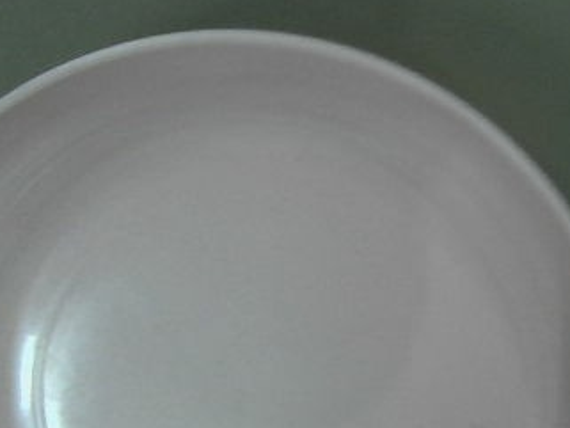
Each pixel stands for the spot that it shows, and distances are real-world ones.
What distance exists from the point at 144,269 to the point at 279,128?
0.185 feet

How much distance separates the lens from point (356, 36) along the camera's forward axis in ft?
0.723

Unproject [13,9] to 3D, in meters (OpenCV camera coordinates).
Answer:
(-0.074, -0.056, 0.238)

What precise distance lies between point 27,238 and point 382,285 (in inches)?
3.94

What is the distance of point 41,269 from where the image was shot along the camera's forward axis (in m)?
0.246

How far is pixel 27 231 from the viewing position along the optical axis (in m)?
0.242

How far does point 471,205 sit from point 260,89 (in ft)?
0.209

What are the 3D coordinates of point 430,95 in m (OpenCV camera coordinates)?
(0.036, -0.030, 0.202)

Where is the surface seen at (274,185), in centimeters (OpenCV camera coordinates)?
(-0.3, -0.8, 23.0)

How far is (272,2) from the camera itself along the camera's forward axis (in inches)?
8.80

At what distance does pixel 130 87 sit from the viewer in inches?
8.64

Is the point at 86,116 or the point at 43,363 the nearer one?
the point at 86,116

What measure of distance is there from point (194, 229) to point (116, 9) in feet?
0.210

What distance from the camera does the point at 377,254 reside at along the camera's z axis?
0.747ft

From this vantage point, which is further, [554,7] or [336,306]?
[336,306]

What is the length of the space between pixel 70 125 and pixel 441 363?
0.391ft

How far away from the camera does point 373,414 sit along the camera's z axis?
0.772 feet

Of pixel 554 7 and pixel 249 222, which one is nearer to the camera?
pixel 554 7

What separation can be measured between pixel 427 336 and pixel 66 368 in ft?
0.345

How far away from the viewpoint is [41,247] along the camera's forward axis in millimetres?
244

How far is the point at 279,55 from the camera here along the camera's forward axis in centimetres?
20.7
